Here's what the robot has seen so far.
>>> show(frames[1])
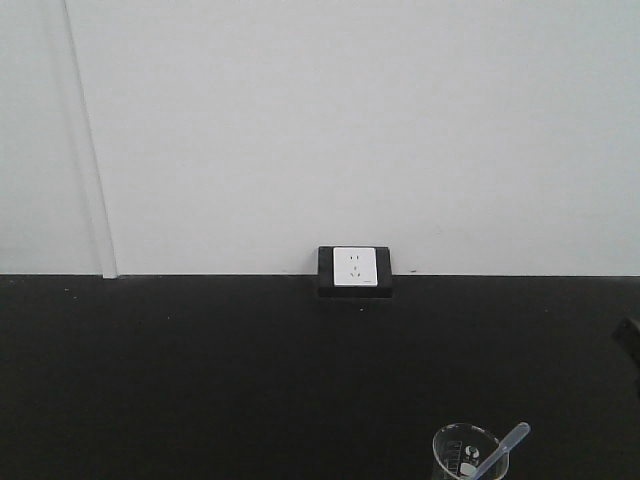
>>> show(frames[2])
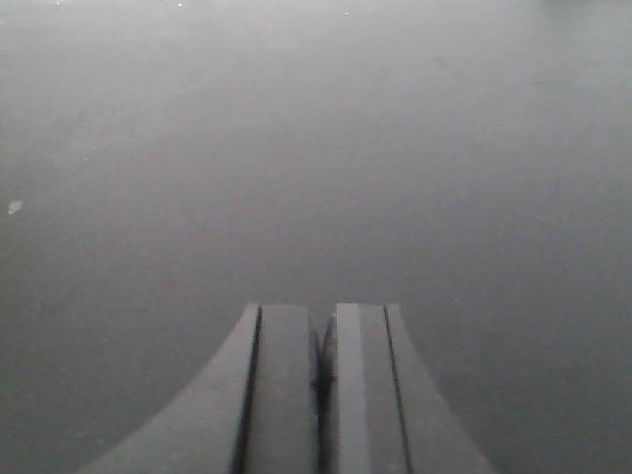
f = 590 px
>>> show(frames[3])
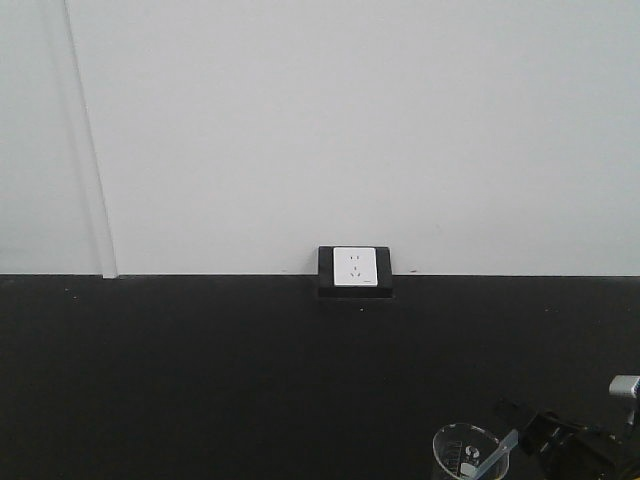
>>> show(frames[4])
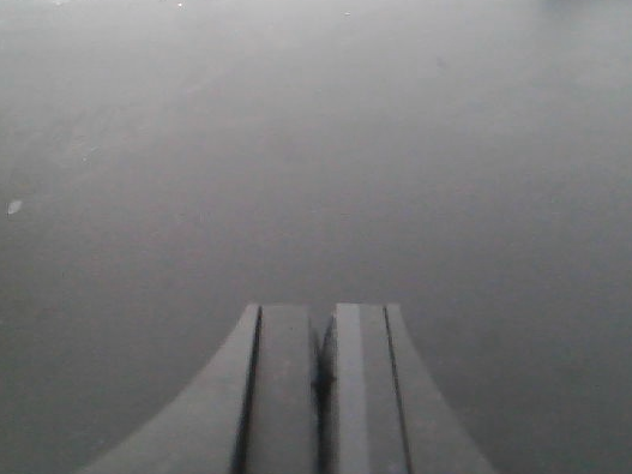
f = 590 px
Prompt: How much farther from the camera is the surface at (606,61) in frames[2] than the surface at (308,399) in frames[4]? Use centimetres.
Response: 41 cm

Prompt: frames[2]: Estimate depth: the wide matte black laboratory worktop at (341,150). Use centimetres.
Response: around 42 cm

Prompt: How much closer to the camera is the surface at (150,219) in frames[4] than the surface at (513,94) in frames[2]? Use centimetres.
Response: 9 cm

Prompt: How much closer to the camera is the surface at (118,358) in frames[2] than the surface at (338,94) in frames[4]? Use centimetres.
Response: 21 cm

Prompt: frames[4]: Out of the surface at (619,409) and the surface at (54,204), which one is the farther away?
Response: the surface at (54,204)

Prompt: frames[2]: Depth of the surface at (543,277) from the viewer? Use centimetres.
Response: around 30 cm

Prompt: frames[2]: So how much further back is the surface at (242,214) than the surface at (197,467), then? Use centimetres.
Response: around 30 cm

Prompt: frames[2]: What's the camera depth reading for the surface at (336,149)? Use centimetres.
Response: around 43 cm

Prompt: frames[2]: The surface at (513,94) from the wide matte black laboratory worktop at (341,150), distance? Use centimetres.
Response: around 16 cm

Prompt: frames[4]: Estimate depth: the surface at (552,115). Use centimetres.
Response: around 44 cm

